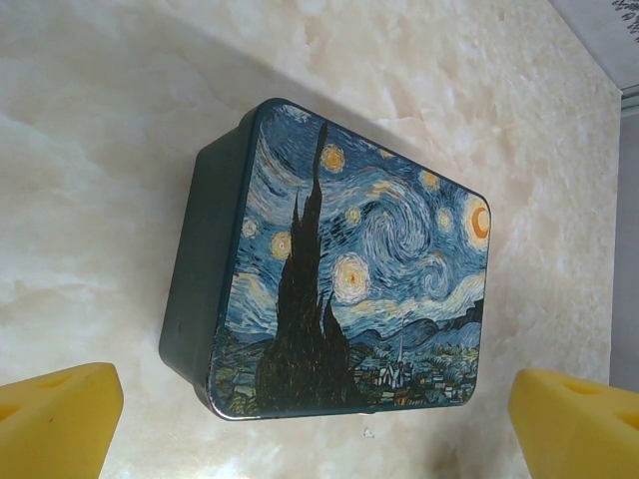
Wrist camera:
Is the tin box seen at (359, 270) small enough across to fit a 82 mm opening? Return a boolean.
false
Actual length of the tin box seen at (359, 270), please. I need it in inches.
It's 7.1 in long.
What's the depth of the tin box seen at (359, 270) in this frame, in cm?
Close to 18.4 cm.
